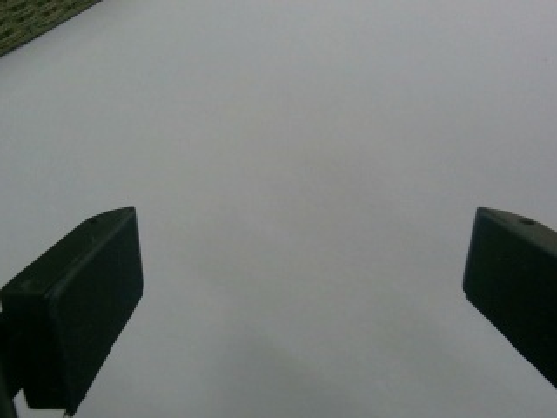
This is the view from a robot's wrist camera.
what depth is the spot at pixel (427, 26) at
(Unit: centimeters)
~33.8 centimeters
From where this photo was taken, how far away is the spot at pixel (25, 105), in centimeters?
~31.4 centimeters
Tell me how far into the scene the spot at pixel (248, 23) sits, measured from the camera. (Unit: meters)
~0.360 meters
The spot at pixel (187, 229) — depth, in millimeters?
~238 millimeters
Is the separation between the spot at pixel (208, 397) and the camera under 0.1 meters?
nope
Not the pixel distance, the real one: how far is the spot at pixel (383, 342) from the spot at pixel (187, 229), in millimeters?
~132 millimeters
